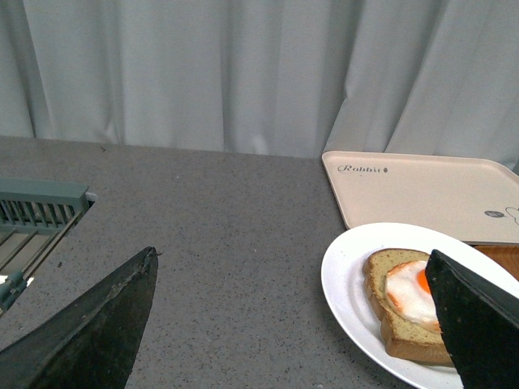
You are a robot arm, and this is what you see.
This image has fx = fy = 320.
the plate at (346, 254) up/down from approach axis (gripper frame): 19.0 centimeters down
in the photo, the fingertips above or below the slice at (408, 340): above
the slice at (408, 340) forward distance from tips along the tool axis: 10.5 centimeters
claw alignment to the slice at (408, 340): 12.2 centimeters right, then 18.5 centimeters down
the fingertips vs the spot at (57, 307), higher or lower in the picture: higher
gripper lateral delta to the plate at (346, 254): 9.7 centimeters right
